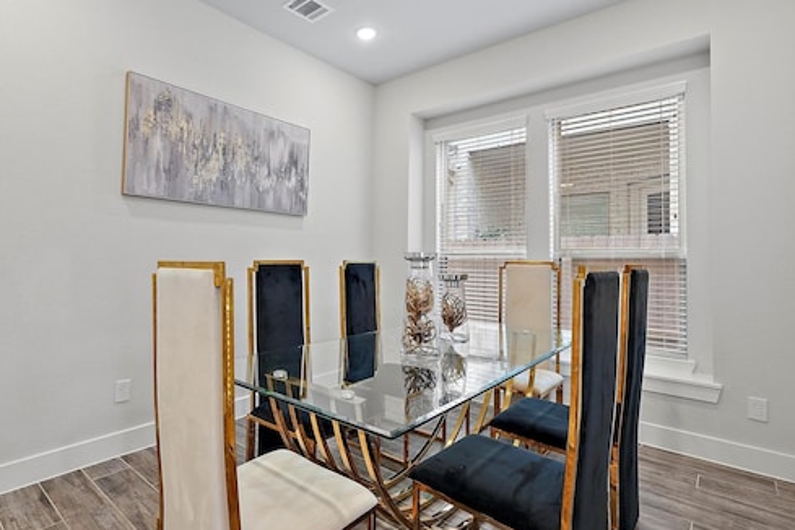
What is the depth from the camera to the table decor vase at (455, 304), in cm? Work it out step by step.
Opposite edges: (454, 273), (454, 341)
Real size parallel to the image plane ≈ 33.6 cm
Apparent size = 341 - 273 = 68 px
Focal length ≈ 440 px
Distance from the camera = focal length · real size / apparent size = 440 · 33.6 / 68 = 217.4 cm
